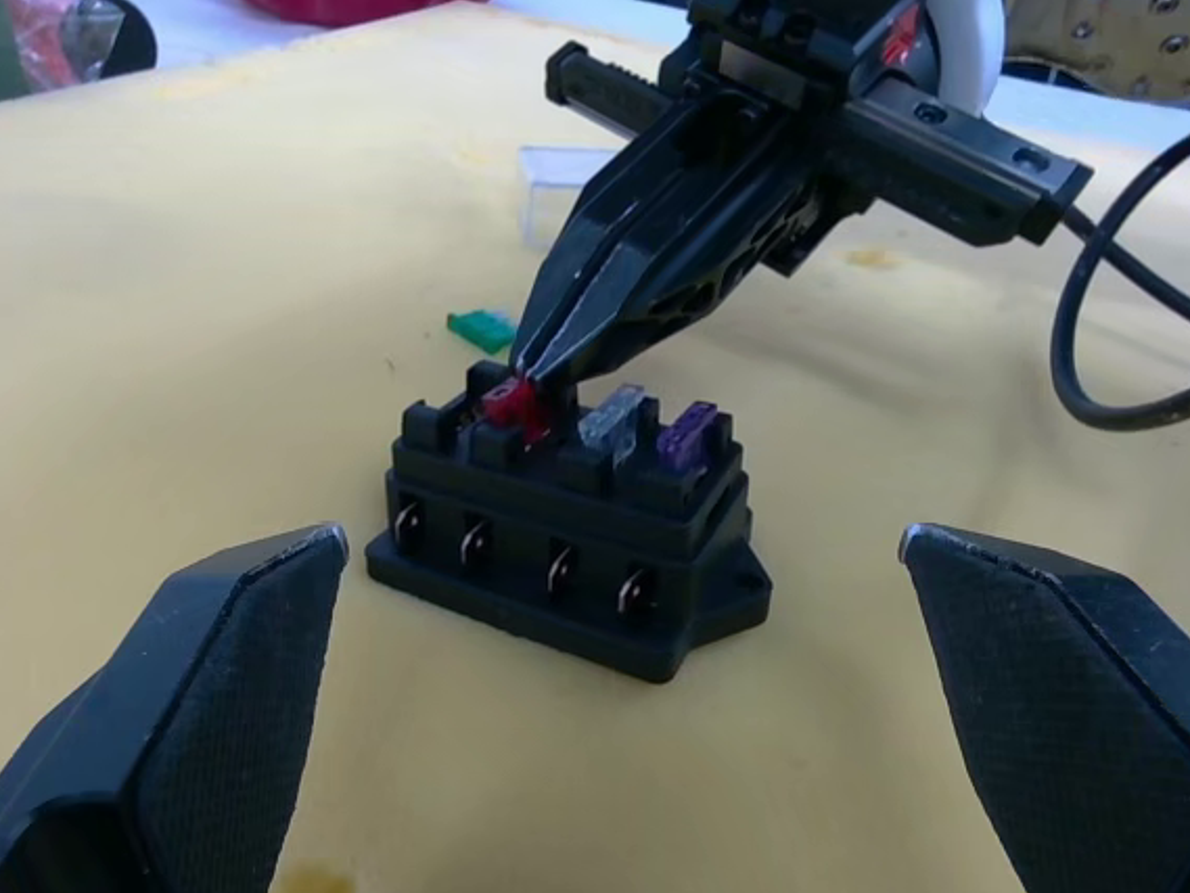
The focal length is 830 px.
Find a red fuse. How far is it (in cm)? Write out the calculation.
Pixel: (513, 404)
Edges: (498, 387), (538, 441)
Size in pixels = √((538 - 498)² + (441 - 387)²) = 67 px
Actual size ≈ 1.2 cm
Distance = focal length × actual size / size in pixels = 830 × 1.2 / 67 = 14.9 cm
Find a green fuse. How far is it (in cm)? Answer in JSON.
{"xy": [490, 331], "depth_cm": 22.8}
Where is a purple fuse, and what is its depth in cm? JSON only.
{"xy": [680, 446], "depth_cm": 14.4}
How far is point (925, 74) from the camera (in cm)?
18.1
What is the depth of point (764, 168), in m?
0.168
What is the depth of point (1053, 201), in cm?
14.8
